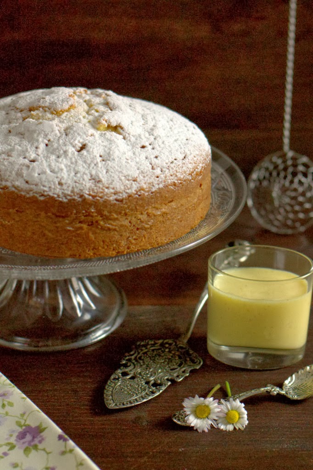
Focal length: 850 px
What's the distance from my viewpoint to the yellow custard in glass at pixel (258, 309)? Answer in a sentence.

It's about 60.7 centimeters away.

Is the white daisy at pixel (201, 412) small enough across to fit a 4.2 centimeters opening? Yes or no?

Yes.

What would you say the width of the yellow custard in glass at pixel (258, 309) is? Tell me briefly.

Just about 7.3 centimeters.

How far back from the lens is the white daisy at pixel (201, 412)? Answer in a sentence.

The white daisy at pixel (201, 412) sits about 57.4 centimeters away.

